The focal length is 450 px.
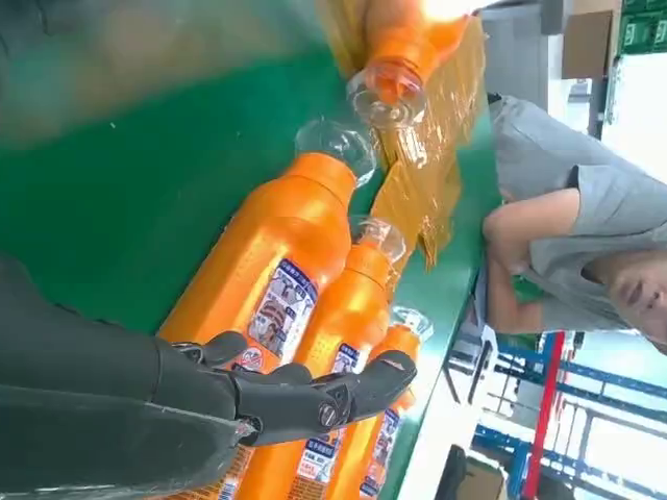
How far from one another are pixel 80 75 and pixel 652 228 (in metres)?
0.918

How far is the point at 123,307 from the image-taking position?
244 mm

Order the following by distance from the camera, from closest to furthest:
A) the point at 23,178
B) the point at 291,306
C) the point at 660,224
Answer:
the point at 23,178, the point at 291,306, the point at 660,224

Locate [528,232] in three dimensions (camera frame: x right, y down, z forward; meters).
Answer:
(0.379, -0.033, 0.905)

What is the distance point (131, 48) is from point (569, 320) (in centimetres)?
105.2

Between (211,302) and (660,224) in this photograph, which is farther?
(660,224)

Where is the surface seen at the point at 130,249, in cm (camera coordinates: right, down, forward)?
(-11.3, 0.0, 24.3)

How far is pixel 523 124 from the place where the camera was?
99.6cm

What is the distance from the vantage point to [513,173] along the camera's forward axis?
39.20 inches

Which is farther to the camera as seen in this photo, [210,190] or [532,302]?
[532,302]

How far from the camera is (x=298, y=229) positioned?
0.267m

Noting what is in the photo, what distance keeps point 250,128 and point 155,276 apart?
0.396 feet

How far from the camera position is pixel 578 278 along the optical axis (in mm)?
920

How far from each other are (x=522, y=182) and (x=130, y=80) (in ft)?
2.999

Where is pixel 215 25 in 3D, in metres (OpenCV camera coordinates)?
(-0.072, -0.137, 0.269)

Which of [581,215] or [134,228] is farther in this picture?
[581,215]

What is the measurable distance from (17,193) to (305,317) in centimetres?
16.8

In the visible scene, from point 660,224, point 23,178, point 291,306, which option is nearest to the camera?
point 23,178

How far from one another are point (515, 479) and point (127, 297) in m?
2.399

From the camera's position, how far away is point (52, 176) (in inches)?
7.95

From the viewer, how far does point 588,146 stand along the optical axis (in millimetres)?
958

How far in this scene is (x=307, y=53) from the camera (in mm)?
347

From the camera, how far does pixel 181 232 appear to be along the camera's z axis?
0.892 feet
